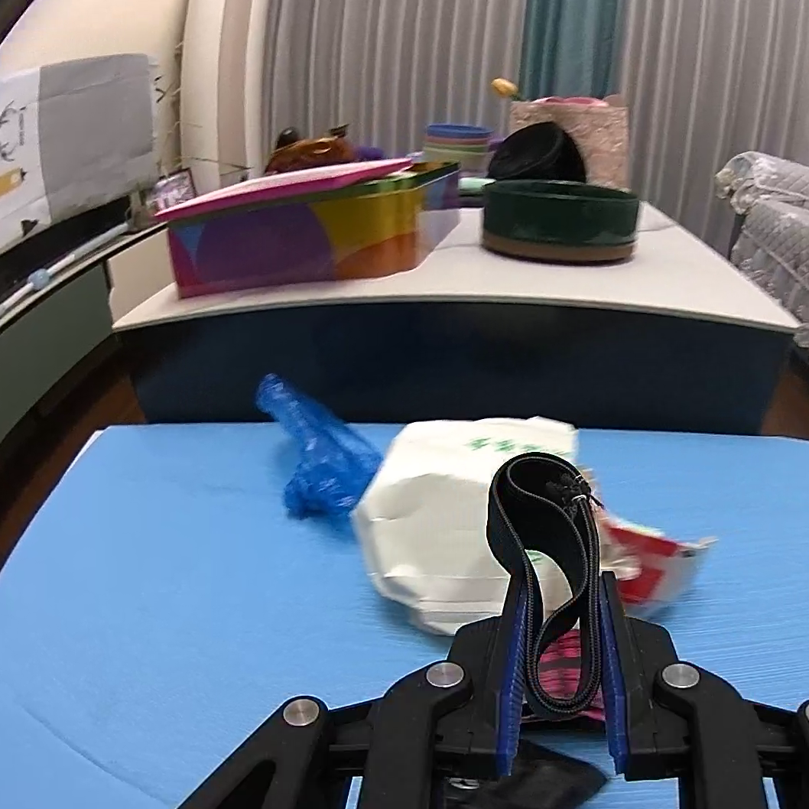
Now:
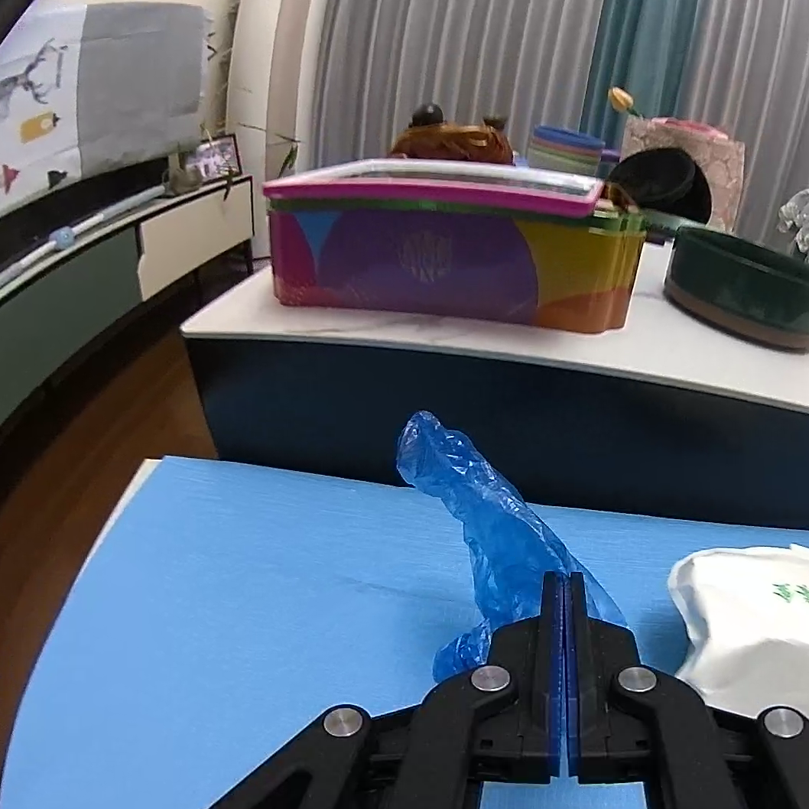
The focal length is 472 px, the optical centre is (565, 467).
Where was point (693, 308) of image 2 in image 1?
[503, 248]
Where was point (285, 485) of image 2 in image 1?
[185, 433]
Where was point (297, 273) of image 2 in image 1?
[185, 274]
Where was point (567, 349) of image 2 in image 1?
[354, 290]
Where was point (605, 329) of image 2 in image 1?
[396, 271]
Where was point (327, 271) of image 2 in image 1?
[202, 268]
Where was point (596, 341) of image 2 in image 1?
[386, 280]
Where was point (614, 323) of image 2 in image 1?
[404, 266]
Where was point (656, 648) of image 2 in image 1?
hidden
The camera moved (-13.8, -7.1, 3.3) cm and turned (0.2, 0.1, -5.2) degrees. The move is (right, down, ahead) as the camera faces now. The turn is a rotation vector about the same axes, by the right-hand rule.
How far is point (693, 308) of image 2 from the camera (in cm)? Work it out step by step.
Same point in image 1: (503, 248)
Lens distortion: too large to triangulate
Depth ≈ 33.1 cm
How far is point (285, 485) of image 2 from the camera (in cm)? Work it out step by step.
Same point in image 1: (185, 433)
Lens distortion: too large to triangulate
Depth ≈ 27.5 cm
